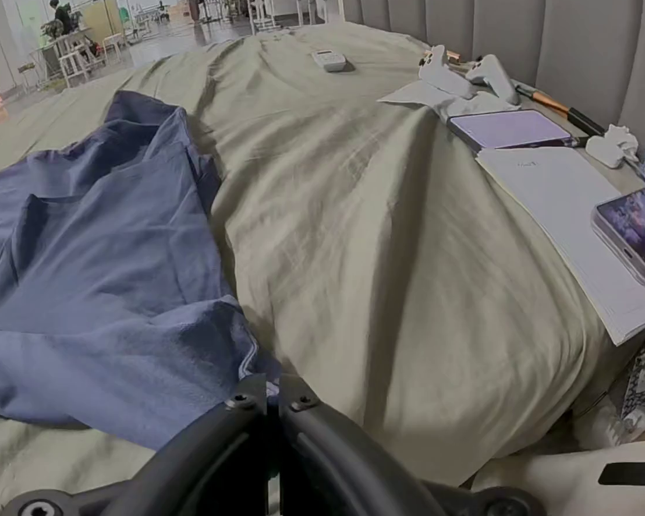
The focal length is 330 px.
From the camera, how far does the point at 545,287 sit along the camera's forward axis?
18.8 centimetres

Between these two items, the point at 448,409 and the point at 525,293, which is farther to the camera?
the point at 525,293

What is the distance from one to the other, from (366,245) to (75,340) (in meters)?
0.18

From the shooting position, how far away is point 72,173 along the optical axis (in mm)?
284

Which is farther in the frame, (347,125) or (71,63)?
(71,63)

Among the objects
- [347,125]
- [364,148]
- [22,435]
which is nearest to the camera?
[22,435]

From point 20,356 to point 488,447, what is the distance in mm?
274

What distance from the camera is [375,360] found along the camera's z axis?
160 mm

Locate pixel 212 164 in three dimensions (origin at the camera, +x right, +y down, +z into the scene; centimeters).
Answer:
(-9.9, -8.5, 28.0)

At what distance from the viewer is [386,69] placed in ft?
1.65

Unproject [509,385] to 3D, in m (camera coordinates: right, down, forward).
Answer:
(0.099, 0.066, 0.149)

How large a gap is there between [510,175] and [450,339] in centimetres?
18.5

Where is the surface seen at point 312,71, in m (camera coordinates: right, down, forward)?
(-0.008, -0.314, 0.503)

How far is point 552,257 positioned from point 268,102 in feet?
1.23

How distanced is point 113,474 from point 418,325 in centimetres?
17.9

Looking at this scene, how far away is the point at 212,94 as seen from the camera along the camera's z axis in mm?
456

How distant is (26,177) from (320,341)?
1.400ft

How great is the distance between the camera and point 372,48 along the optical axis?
609 mm

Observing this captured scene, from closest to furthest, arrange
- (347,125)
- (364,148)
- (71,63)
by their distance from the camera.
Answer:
(364,148) → (347,125) → (71,63)

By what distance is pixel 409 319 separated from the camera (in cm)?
17.8

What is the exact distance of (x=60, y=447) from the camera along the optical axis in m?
0.12

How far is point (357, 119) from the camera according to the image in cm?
35.6

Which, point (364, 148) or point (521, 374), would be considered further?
point (364, 148)
